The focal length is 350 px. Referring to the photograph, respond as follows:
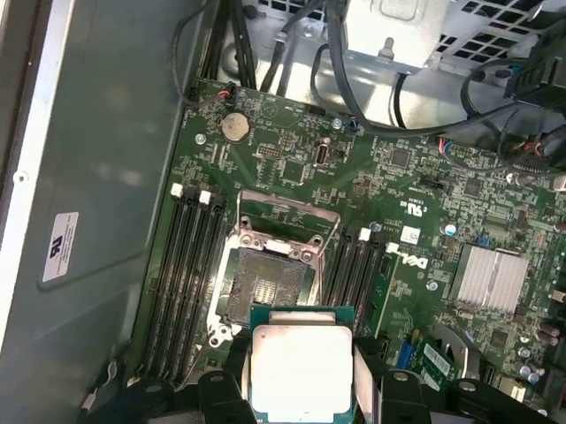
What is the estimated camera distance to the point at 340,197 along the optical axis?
0.861 feet

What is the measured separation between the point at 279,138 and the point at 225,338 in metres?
0.156

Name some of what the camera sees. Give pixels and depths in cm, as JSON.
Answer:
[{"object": "cpu", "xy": [301, 372], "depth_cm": 14.8}, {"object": "socket", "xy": [266, 286], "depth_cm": 26.3}, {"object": "finned heatsink", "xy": [486, 278], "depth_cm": 25.4}]

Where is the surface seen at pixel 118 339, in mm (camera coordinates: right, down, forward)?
(-122, 92, 260)

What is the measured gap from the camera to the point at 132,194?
214 mm

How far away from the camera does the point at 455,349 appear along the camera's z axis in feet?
0.685

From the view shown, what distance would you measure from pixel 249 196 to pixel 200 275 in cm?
7.0

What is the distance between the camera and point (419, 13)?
17.4 cm

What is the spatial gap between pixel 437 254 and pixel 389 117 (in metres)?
0.111

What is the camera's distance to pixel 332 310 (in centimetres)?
15.7

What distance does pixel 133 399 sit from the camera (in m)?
0.099

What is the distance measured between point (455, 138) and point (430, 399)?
21.8 cm

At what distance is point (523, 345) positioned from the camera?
0.878 ft

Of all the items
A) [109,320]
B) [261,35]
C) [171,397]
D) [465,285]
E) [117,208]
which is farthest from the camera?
[261,35]

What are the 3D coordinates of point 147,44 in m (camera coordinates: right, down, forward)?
(-0.070, -0.090, 0.182)

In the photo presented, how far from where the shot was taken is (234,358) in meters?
0.130

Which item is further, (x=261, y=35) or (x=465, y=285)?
(x=261, y=35)

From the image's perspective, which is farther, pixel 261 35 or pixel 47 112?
pixel 261 35
